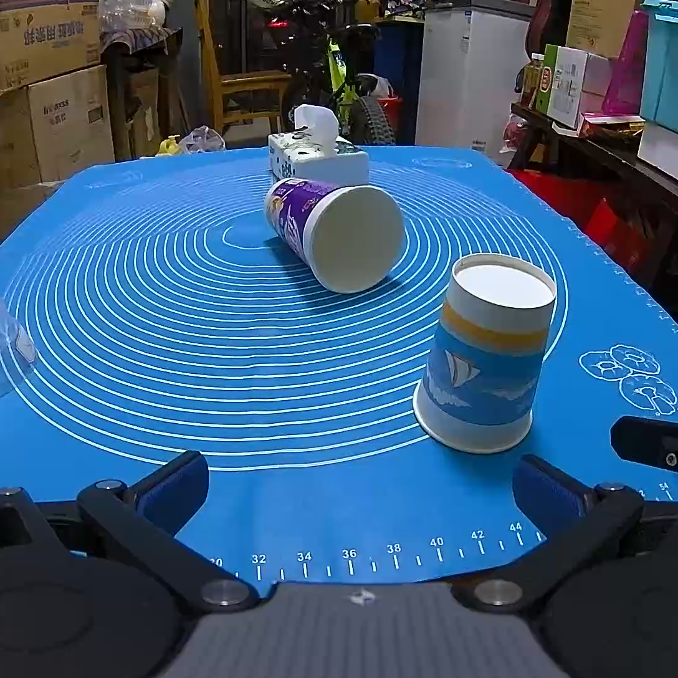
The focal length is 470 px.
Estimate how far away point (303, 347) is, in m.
0.297
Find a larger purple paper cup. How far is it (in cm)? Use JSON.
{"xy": [347, 232], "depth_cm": 32.0}
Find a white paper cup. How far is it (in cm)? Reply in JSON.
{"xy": [475, 395], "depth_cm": 21.5}
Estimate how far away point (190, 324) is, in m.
0.311
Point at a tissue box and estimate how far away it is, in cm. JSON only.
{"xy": [295, 156], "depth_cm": 48.0}
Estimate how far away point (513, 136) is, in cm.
135.7
